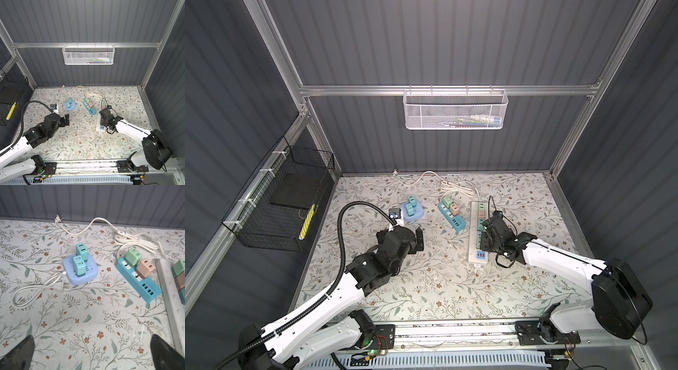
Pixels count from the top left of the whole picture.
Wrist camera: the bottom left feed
Question: so is the lilac socket cube located at (83, 278) left of the tool tip or what
Answer yes or no.
Answer: yes

Question: How far ahead, along the approach direction, is the lilac socket cube located at (83, 278) from the gripper fingers?
Answer: Close to 25 centimeters.

